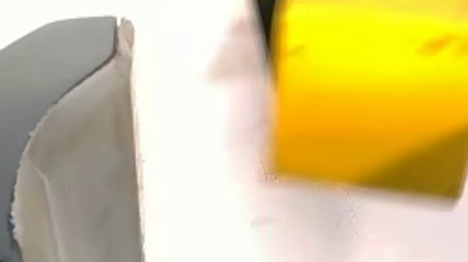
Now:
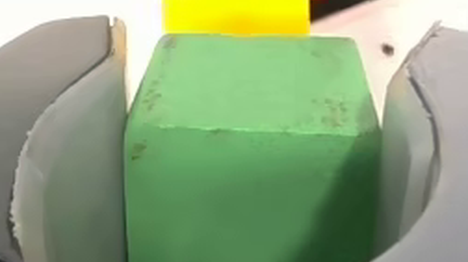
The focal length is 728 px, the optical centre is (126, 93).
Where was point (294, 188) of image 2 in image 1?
out of view
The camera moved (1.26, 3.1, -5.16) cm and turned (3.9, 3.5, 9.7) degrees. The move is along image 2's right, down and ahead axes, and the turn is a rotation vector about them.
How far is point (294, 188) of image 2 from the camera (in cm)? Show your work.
In image 1: out of view, so can't triangulate
Depth ≈ 10.6 cm
